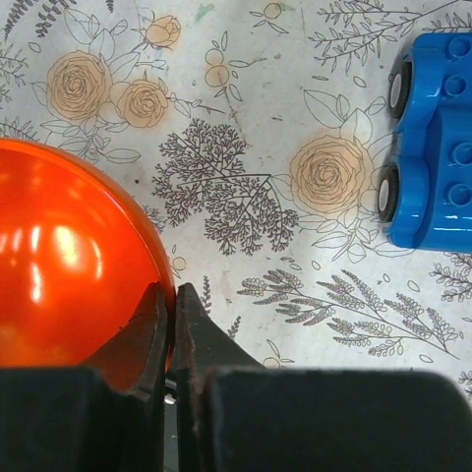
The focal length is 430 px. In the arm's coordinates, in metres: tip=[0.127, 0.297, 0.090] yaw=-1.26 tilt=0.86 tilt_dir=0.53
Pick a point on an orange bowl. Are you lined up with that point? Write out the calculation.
Orange bowl: at (30, 294)
Going straight down, the gripper lands at: (212, 267)
Error right in the picture ≈ -0.061 m
Error up in the picture ≈ -0.004 m
Picture right, in the arm's axes = (cos(yaw), sin(yaw)) = (cos(-1.26), sin(-1.26)) = (0.306, -0.952)
Picture up, in the arm's axes = (-sin(yaw), cos(yaw)) = (0.952, 0.306)
Move = error right * picture right + error up * picture up = -0.061 * (0.306, -0.952) + (-0.004) * (0.952, 0.306) = (-0.022, 0.057) m
Goal = tip + move = (0.127, 0.297) + (-0.022, 0.057) = (0.105, 0.354) m
Distance to move = sqrt((-0.022)^2 + 0.057^2) = 0.061 m
Lined up (within 0.02 m)? 0.061 >= 0.02, so no
